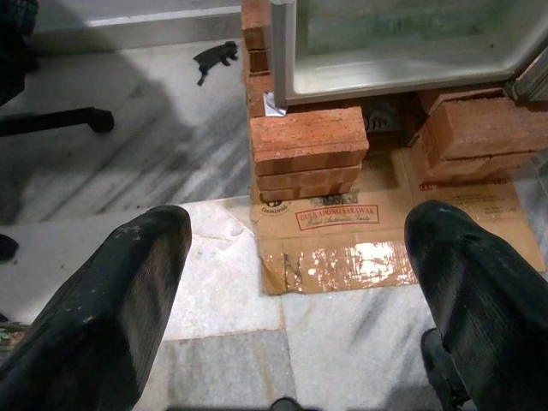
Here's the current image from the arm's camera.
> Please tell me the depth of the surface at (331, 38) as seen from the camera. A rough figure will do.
~58 cm
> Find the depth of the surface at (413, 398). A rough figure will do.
~62 cm
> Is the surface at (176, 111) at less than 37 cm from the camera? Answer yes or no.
no
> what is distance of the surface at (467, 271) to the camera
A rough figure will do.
~7 cm
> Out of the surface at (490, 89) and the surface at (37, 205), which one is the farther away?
the surface at (37, 205)
